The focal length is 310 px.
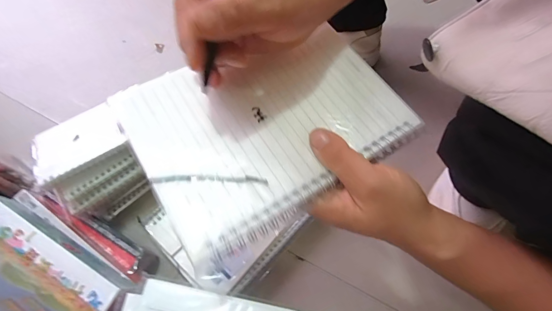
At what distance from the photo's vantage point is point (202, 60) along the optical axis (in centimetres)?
18.7

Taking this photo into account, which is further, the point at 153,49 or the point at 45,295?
the point at 153,49

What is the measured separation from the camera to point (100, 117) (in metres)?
0.434

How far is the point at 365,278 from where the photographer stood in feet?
1.491

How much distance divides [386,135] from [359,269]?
0.290m

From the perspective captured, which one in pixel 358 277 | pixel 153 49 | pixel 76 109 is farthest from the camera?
pixel 153 49

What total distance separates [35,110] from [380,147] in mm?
590

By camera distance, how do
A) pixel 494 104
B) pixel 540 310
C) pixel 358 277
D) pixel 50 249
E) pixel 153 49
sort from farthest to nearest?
pixel 153 49, pixel 358 277, pixel 50 249, pixel 540 310, pixel 494 104

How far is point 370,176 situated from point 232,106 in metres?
0.118

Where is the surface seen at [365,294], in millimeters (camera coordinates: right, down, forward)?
(128, 200, 442)

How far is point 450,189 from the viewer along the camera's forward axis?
45.1cm

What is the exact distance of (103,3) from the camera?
674mm

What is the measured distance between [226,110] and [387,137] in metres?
0.129

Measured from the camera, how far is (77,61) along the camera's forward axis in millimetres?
584

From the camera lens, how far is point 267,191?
0.216 metres

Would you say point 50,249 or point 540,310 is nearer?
point 540,310

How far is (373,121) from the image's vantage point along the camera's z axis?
0.819 feet

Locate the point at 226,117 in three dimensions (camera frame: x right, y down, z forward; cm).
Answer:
(-3.8, -3.0, 24.0)

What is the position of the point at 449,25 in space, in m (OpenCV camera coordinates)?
(0.122, -0.091, 0.217)

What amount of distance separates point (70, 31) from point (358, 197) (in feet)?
2.235

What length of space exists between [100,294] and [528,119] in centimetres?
34.0

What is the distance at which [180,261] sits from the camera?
1.342 feet
